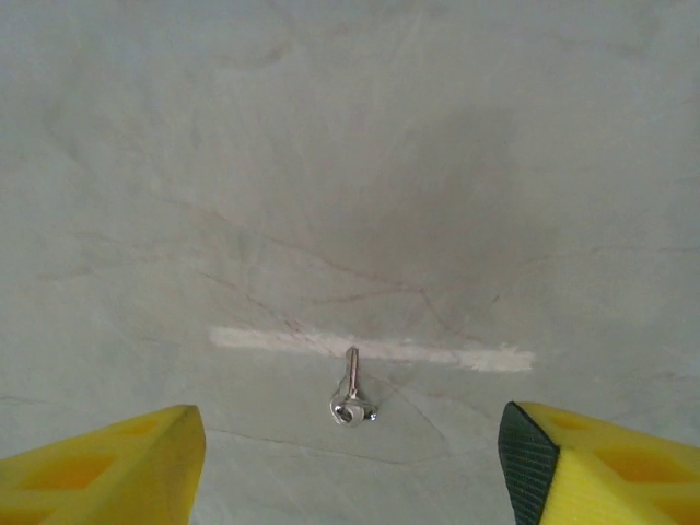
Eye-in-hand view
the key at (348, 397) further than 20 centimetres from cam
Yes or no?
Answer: No.
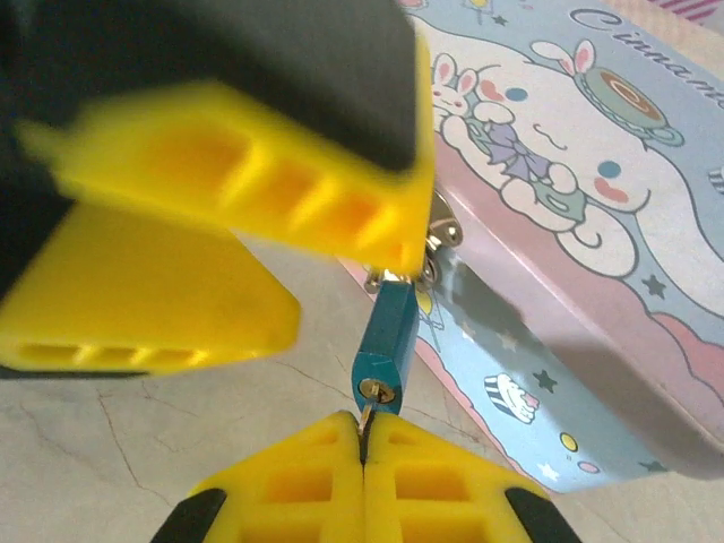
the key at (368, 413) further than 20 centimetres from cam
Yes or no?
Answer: No.
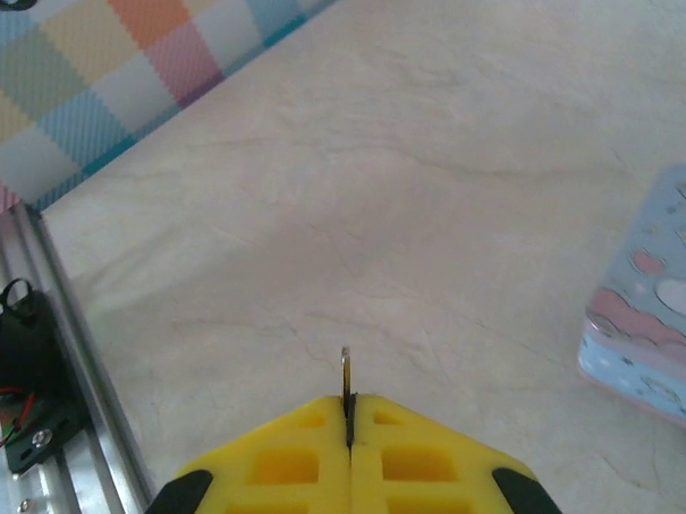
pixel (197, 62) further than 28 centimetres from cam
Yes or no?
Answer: Yes.
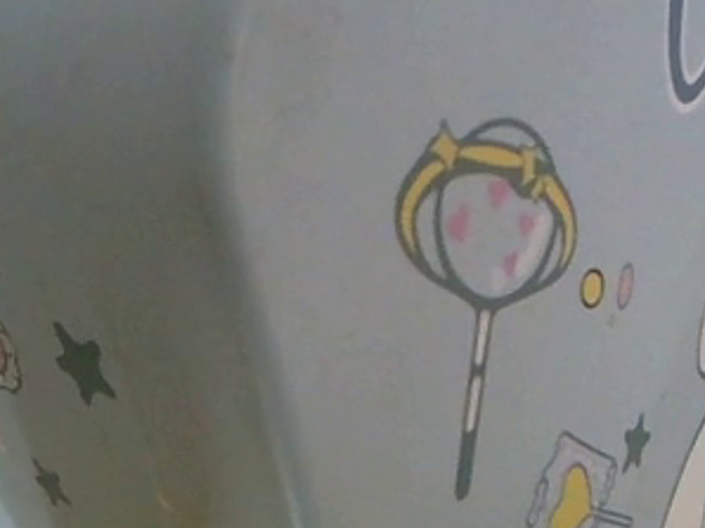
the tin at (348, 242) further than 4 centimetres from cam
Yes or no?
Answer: Yes.
